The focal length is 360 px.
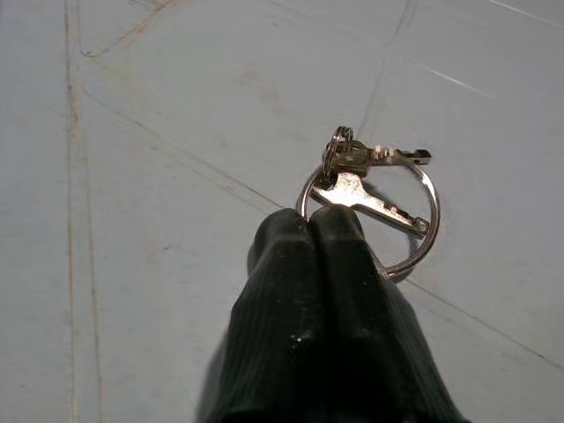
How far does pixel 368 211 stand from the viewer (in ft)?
0.389

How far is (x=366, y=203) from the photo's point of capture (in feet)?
0.388

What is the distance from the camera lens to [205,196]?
0.121 metres

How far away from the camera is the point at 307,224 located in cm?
9.5

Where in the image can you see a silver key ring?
(435, 206)
